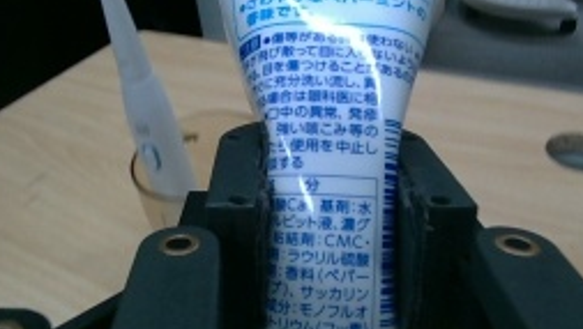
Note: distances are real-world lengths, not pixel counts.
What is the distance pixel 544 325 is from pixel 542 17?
1814 millimetres

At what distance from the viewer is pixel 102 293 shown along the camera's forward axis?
32.6 cm

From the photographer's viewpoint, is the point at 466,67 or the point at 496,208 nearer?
the point at 496,208

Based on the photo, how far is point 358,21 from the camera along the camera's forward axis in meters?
0.091

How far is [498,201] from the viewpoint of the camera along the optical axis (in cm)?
35.1

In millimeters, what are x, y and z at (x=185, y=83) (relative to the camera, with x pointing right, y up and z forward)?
(-115, 87, 534)

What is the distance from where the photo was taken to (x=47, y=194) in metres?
0.413

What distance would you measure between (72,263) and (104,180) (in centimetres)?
8.9

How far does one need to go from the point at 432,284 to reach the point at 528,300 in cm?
2.0

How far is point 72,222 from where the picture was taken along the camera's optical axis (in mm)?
382

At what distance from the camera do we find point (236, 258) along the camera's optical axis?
0.079 metres

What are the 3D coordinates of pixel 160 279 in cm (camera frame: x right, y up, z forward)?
(-1.7, -1.5, 6.5)

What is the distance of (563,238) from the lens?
1.052 ft

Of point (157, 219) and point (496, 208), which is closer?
point (157, 219)

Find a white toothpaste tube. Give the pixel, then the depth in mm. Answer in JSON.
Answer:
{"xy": [328, 88], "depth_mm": 89}

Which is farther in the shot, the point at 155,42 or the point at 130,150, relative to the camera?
the point at 155,42

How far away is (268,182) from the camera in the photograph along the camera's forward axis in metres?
0.088

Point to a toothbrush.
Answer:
(127, 54)

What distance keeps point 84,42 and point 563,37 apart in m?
1.500
